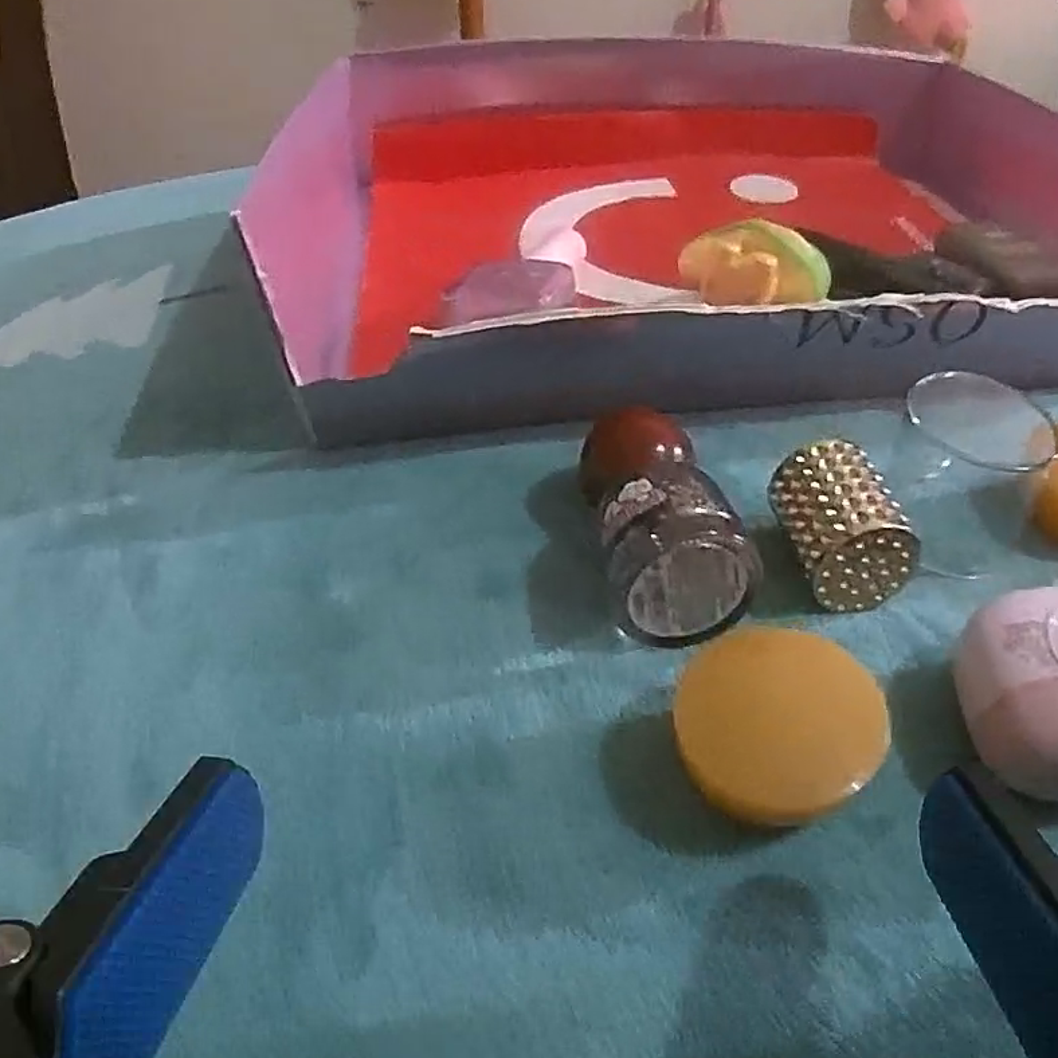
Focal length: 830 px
Q1. Centring the green-and-yellow toy at (756, 261) horizontally in the frame: does it need to travel right or left?
[a] left [b] right
A1. [a] left

Q2. I need the gold studded cylinder at (843, 526) at the red cap at (633, 450). Do I move it left or right in the picture?
[a] right [b] left
A2. [b] left

Q3. pick one, left or right: which side of the cardboard box at (863, 365) is the red cap at (633, 450) on in the picture?
[a] left [b] right
A3. [a] left

